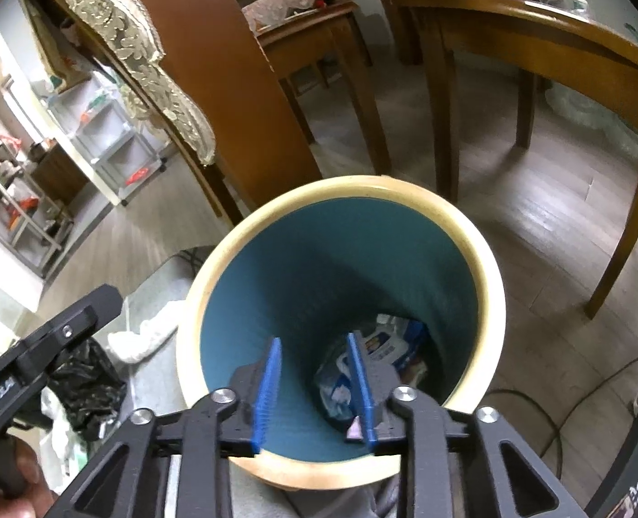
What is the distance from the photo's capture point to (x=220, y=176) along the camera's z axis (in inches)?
17.40

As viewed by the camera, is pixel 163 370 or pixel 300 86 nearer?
pixel 163 370

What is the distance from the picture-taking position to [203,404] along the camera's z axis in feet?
0.235

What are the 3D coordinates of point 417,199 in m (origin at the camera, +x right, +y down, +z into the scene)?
(0.083, -0.051, 0.221)

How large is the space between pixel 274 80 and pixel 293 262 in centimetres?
20.6

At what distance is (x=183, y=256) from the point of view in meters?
0.364

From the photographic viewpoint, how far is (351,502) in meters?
0.163

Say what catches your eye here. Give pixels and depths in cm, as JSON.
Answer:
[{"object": "trash bin", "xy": [487, 283], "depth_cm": 15.7}]

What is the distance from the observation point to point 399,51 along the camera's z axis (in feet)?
3.597

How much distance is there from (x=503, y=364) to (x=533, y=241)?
0.255 meters

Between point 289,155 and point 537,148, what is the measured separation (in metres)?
0.704

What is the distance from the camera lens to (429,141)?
698 millimetres

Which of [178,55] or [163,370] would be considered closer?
[178,55]

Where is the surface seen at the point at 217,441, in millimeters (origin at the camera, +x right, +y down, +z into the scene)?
(-27, 48, 59)

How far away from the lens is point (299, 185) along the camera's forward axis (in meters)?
0.340

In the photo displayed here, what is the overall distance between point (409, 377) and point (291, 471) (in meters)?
0.265

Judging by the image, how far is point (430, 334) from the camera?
0.357 m
